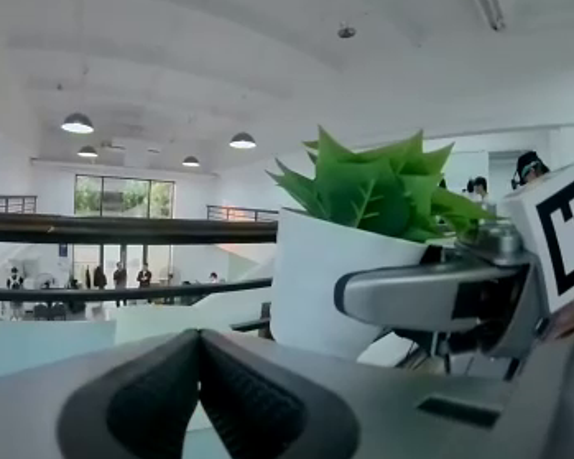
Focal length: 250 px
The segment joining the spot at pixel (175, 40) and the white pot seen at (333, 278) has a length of 4.20 metres.
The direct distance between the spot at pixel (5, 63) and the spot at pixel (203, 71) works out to 3.52 metres.
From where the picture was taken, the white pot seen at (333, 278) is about 0.16 metres away.
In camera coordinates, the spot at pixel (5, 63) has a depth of 1.66 metres.
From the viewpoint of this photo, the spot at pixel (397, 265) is 0.15 metres away.
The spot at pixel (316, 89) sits 4.57 metres from the camera.
